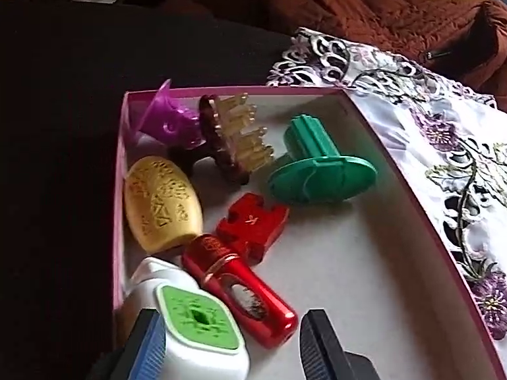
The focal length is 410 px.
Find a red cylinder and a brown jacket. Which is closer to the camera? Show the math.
Red cylinder: at (260, 311), depth ≈ 19.8 cm
Brown jacket: at (480, 44), depth ≈ 61.1 cm
Depths: 19.8 < 61.1
Closer to the camera: red cylinder
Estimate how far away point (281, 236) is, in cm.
25.6
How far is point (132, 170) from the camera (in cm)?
25.2
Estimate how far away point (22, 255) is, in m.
0.227
